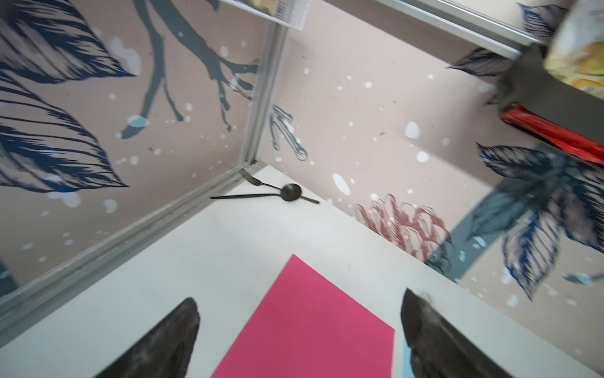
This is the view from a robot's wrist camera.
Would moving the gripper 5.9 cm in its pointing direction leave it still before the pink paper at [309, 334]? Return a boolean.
True
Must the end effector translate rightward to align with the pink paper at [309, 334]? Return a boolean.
True
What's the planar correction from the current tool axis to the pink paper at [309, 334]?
1.3 cm to the right, 23.4 cm down
